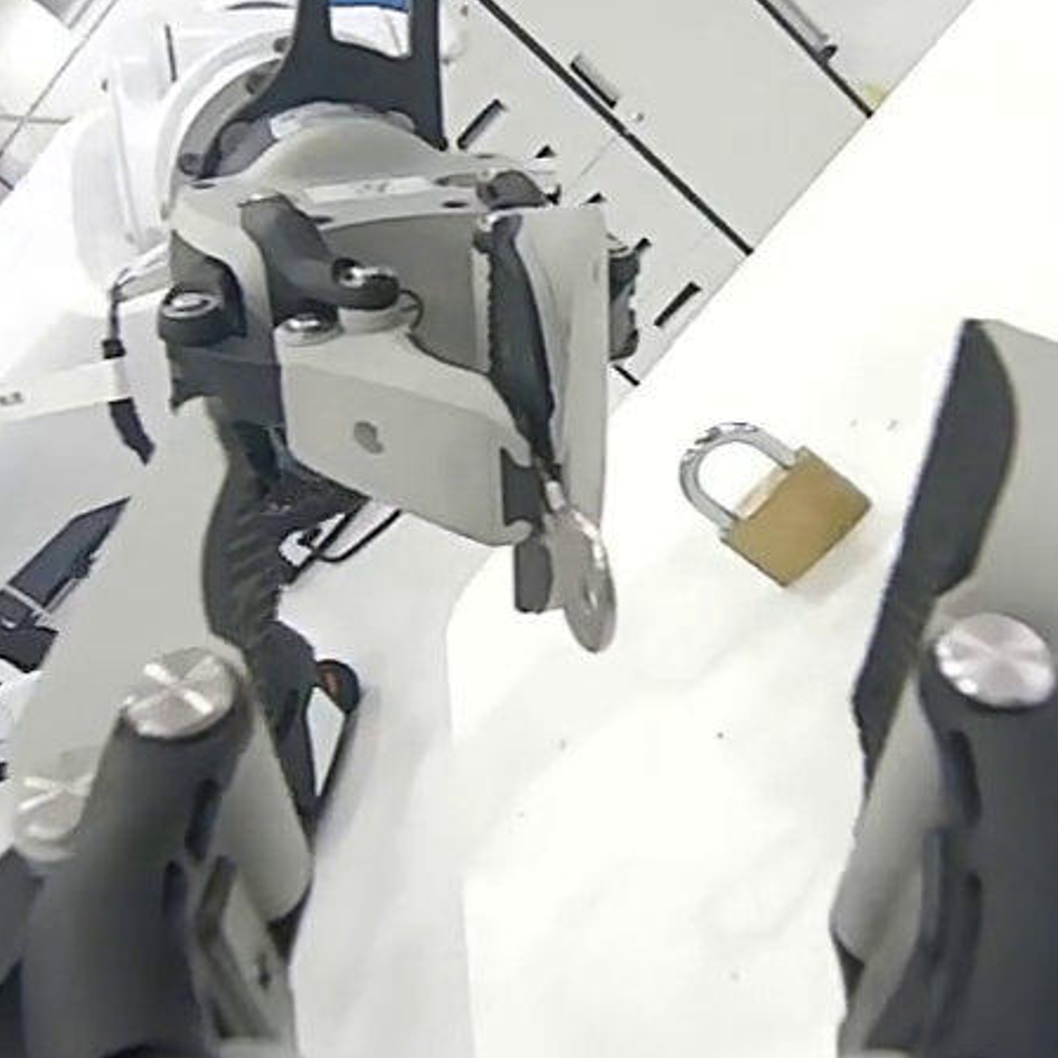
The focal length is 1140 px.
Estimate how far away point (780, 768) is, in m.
0.340
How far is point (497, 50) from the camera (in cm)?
224.9
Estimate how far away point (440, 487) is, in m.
0.192
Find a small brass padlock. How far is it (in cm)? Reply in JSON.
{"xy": [804, 511], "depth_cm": 38.6}
